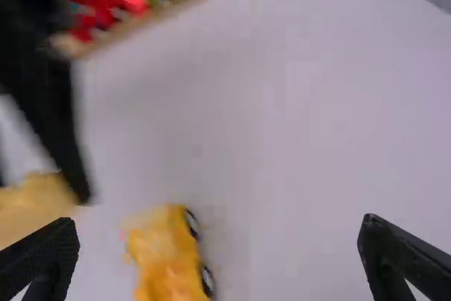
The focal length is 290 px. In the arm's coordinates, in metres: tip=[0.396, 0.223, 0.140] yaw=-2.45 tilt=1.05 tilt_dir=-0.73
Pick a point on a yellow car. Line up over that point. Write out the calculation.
Yellow car: at (162, 243)
Spot straight below the gripper: (271, 282)
Gap right in the picture ≈ -0.081 m
Gap up in the picture ≈ 0.027 m
Picture right, in the arm's axes = (cos(yaw), sin(yaw)) = (cos(-2.45), sin(-2.45)) = (-0.770, -0.638)
Picture up, in the arm's axes = (-sin(yaw), cos(yaw)) = (0.638, -0.770)
Move = gap right · picture right + gap up · picture up = -0.081 · (-0.770, -0.638) + 0.027 · (0.638, -0.770) = (0.080, 0.031) m
Target = tip + move = (0.396, 0.223) + (0.080, 0.031) = (0.476, 0.254) m
Length of the move = √(0.080² + 0.031²) = 0.086 m
Lined up to begin with (within 0.02 m)? 0.086 ≥ 0.02, so no
